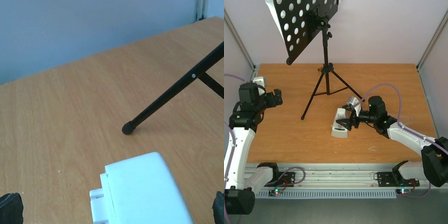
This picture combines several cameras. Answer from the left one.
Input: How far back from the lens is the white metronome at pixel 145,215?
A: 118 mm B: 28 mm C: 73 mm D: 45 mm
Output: C: 73 mm
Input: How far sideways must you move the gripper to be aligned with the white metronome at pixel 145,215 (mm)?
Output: Right: 9 mm.
